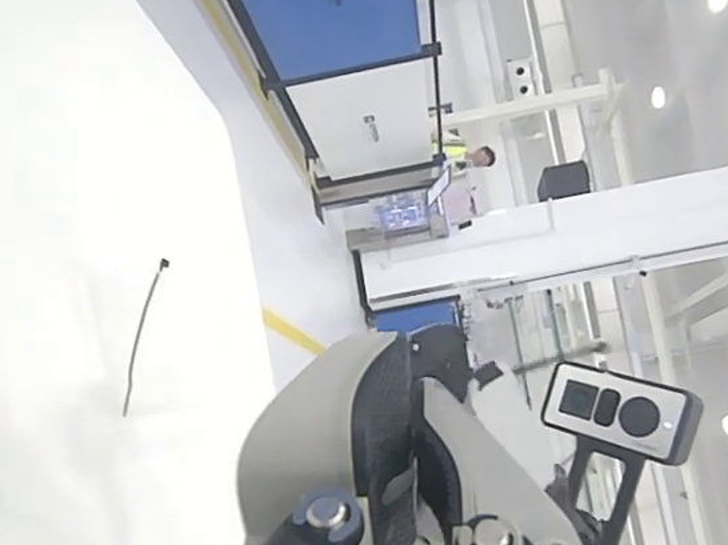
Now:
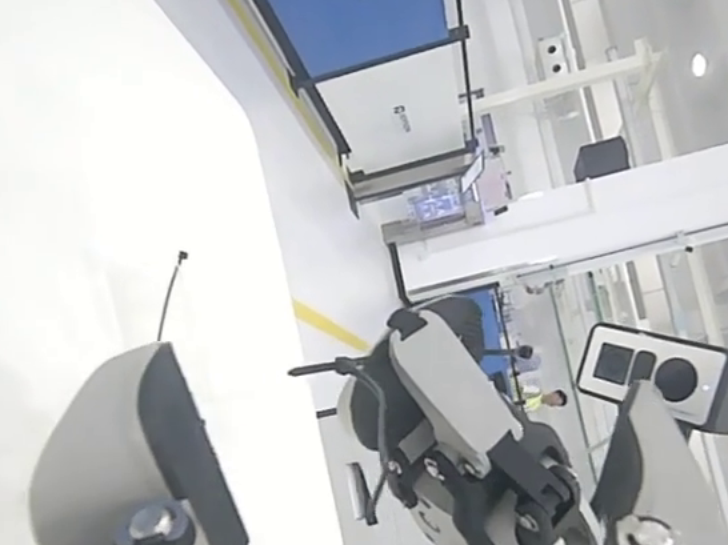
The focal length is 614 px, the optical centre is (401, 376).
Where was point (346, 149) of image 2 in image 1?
[313, 154]
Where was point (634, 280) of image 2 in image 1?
[590, 300]
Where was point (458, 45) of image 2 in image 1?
[429, 61]
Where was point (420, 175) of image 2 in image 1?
[387, 185]
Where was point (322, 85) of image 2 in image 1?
[292, 90]
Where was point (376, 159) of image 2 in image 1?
[344, 166]
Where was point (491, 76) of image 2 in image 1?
[460, 93]
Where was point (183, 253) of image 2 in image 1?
[164, 261]
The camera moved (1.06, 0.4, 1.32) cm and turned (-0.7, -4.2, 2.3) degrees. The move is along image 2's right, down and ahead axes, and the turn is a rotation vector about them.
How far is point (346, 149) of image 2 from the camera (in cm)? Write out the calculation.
In image 1: (313, 154)
Lens distortion: small
Corrected for the turn = (313, 154) rotated by (0.7, 4.2, -2.3) degrees = (349, 150)
Parallax in x = 349 − 346 = 3 px, too small to triangulate
Depth by eye ≈ 357.5 cm
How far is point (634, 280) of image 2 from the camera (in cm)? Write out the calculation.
In image 1: (590, 300)
Lens distortion: small
Corrected for the turn = (590, 300) rotated by (0.7, 4.2, -2.3) degrees = (637, 282)
Parallax in x = 637 − 634 = 3 px, too small to triangulate
Depth by eye ≈ 516.2 cm
